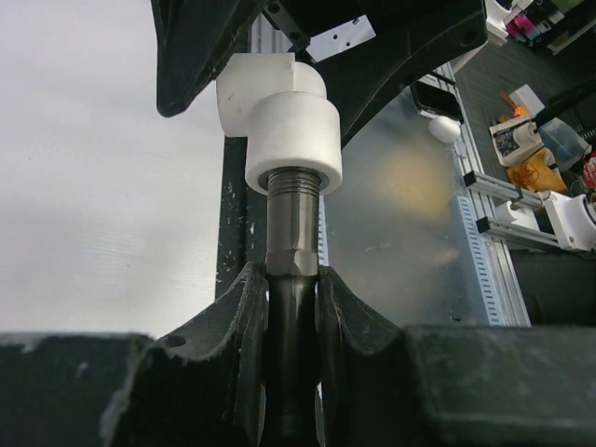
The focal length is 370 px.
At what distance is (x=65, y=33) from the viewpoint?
48.4cm

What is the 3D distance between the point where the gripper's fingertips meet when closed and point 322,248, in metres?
0.396

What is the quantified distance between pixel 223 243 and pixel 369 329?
41.2 cm

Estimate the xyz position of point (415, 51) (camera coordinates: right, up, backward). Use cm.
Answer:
(5.5, 8.1, -16.9)

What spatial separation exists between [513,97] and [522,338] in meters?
3.940

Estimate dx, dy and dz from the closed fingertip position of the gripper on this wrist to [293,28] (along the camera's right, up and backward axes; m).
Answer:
(0.001, 0.123, -0.044)

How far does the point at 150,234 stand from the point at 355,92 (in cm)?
33.2

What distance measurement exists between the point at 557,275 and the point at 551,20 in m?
4.167

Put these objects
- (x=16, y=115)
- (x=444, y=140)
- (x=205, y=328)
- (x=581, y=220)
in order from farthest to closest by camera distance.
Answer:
(x=581, y=220) → (x=444, y=140) → (x=16, y=115) → (x=205, y=328)

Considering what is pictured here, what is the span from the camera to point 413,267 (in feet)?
2.034

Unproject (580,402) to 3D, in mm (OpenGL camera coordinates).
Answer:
(23, -15, -30)

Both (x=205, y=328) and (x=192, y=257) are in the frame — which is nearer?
(x=205, y=328)

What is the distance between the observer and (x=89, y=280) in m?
0.380

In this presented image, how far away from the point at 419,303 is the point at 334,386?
560 millimetres

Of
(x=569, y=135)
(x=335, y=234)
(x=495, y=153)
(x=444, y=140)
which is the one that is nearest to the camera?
(x=335, y=234)

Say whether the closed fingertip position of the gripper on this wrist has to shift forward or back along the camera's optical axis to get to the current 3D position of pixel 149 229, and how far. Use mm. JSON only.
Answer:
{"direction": "forward", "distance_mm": 283}

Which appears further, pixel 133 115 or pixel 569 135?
pixel 569 135

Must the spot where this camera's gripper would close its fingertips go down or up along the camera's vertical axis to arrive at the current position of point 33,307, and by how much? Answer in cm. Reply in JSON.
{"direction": "down", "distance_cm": 6.1}

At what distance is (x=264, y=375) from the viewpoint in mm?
116

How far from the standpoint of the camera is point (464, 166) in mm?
838

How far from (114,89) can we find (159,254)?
239 millimetres

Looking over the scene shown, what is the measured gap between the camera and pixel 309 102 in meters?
0.136

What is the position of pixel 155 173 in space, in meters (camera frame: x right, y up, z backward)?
(-0.183, 0.066, -0.466)

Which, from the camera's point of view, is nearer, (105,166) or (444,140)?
(105,166)

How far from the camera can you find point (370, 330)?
0.259ft

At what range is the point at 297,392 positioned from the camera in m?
0.113

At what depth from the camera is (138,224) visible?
42.8 cm
